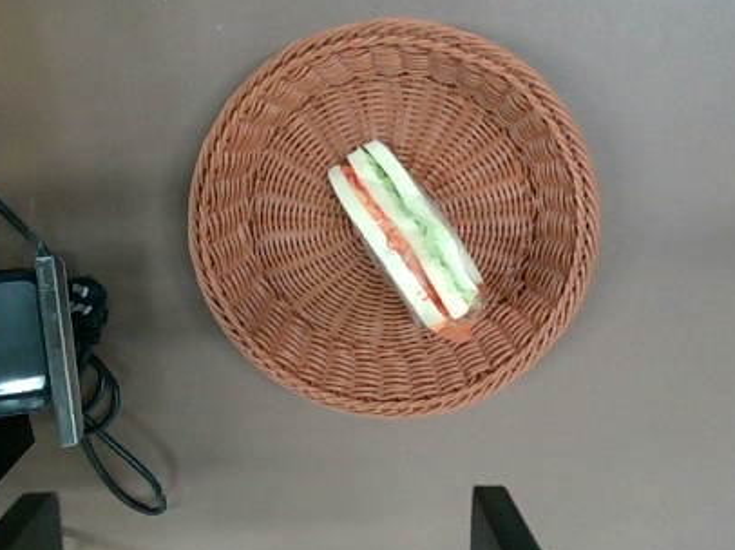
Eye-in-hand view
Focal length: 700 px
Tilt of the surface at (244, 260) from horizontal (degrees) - 55 deg
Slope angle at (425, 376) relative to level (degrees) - 52 deg
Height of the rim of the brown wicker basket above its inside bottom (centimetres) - 4.3cm
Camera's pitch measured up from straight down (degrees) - 18 deg
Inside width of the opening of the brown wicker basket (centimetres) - 27.4cm
